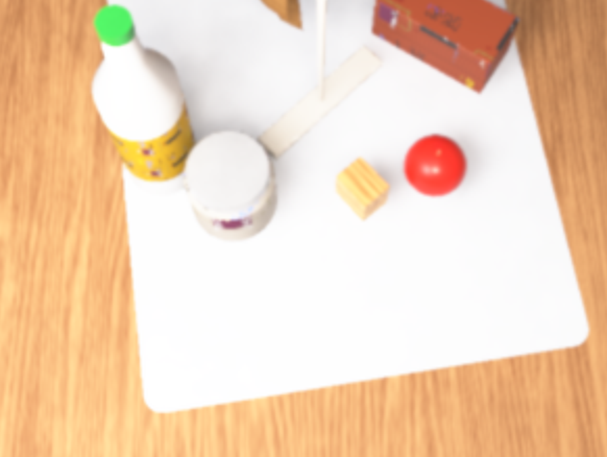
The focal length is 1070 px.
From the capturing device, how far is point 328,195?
43.68 inches

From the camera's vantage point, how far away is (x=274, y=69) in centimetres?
115.5

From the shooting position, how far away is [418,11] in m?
1.092

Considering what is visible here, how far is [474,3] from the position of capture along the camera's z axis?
3.592 ft

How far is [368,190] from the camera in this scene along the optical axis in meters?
1.056

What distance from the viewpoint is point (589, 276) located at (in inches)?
42.52

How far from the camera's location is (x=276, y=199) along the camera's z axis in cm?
108.3
